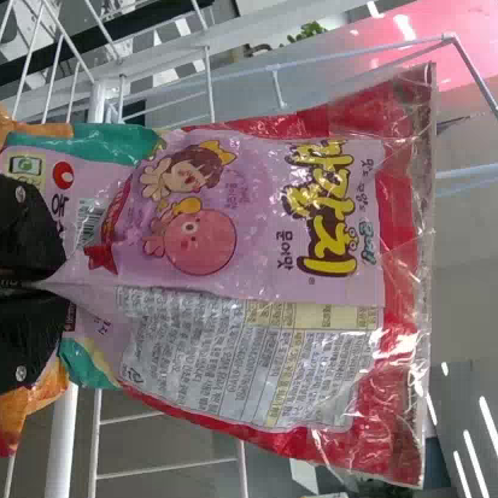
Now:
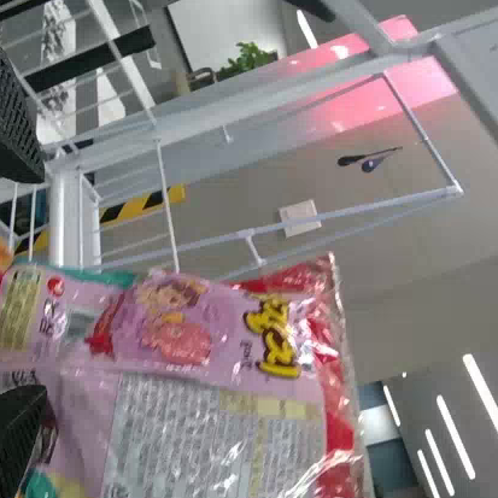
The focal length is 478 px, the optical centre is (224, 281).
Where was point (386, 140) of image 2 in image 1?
[452, 111]
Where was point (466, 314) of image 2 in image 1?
out of view
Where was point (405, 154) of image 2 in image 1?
[472, 124]
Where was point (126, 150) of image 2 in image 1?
[170, 58]
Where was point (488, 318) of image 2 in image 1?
out of view
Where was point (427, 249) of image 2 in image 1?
[487, 229]
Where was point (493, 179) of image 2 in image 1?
out of view
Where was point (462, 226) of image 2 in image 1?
out of view
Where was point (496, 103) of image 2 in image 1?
out of view
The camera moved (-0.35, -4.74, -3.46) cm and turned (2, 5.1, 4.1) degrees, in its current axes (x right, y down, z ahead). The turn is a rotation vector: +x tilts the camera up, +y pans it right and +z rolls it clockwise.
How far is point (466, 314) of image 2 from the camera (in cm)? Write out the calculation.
In image 1: out of view, so can't triangulate
Estimated depth: about 159.2 cm
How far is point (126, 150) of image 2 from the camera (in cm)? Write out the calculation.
In image 1: (170, 58)
Lens distortion: small
With the camera's turn undone = (170, 58) rotated by (-2, -5.1, -4.1) degrees = (112, 81)
Shift in y = 81 - 150 = -69 px
Pixels from centre = 81 - 281 = -200 px
Depth = (focal length * move down - pixels from centre * move ahead) / shift = (478 * (-4.74) - (-200) * (-3.46)) / (-69) = (-2265.72 - 692) / (-69) = -2957.72 / (-69) = 42.9 cm
